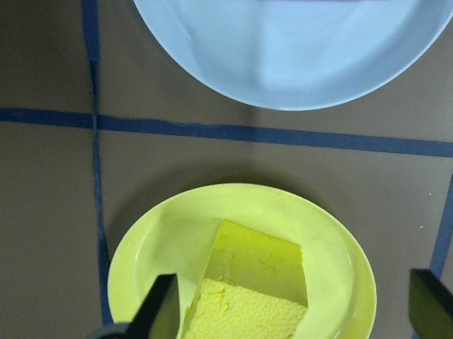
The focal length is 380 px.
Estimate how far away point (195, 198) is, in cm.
26.0
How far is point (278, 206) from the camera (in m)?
0.263
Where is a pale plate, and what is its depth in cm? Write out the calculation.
Location: (295, 55)
Opposite edges: (149, 28), (442, 28)
Apparent size = 442 - 149 = 293 px
True size ≈ 16.7 cm
Depth = focal length * true size / apparent size = 380 * 16.7 / 293 = 21.7 cm
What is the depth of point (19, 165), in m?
0.267
